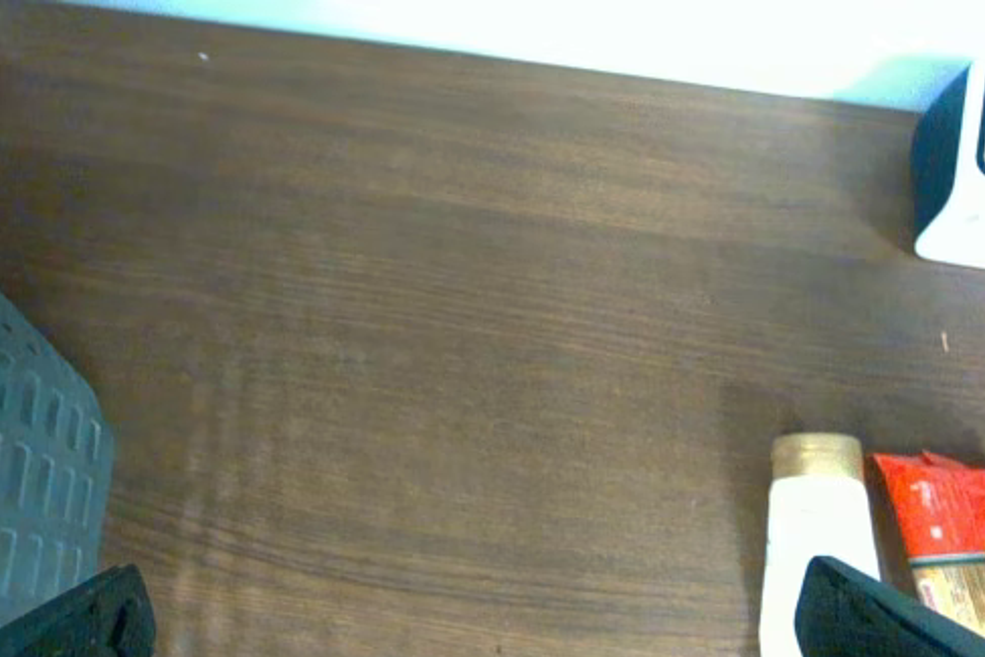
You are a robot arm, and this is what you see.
Input: From the fingertips, how far forward (along the gripper axis) is the packet? Use a full sentence.
Output: For the fingertips to be even with the packet, the arm must advance 8 inches.
Input: For alignment with the packet, what lateral step should the arm take? Use a full sentence.
Output: For the fingers to line up with the packet, the hand should shift 11 inches right.
